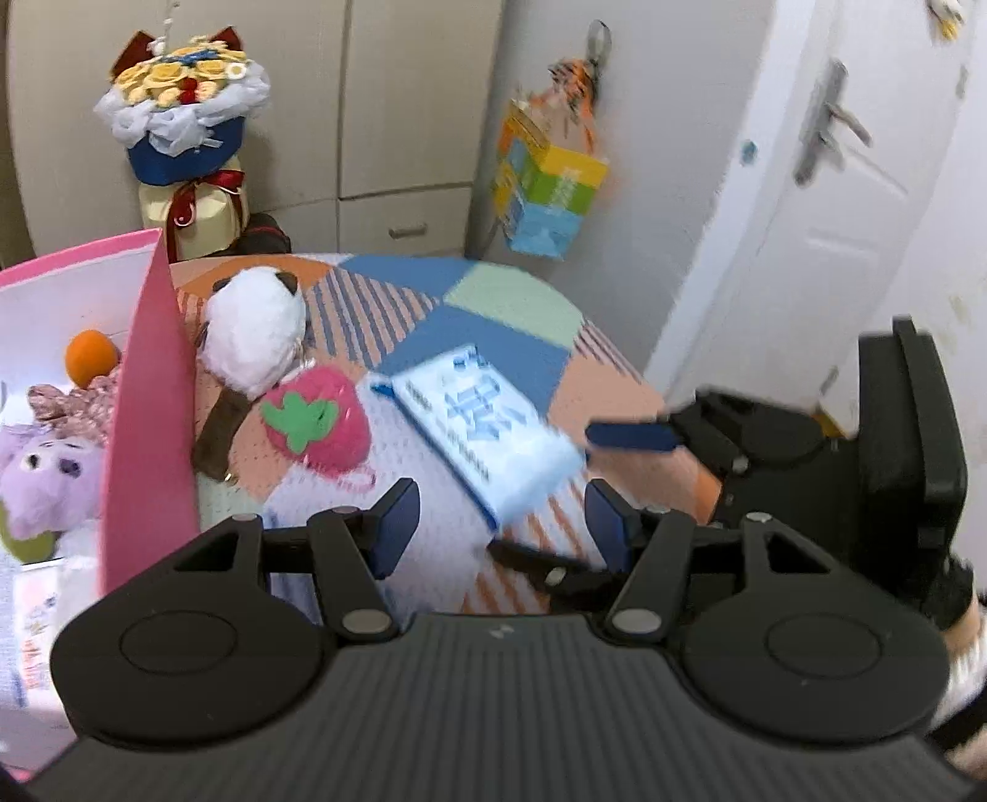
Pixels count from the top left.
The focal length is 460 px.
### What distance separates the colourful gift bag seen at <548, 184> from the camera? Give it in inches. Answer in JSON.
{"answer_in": 25.9}

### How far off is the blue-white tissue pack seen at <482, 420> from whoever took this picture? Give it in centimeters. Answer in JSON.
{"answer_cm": 27.6}

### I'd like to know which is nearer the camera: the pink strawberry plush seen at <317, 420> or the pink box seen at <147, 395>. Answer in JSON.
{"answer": "pink box"}

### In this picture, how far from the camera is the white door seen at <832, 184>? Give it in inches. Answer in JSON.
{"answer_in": 23.4}

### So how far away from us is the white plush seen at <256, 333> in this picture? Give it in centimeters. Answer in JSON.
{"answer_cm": 25.0}

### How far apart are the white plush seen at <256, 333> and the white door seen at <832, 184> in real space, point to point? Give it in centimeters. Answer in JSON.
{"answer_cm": 86.8}

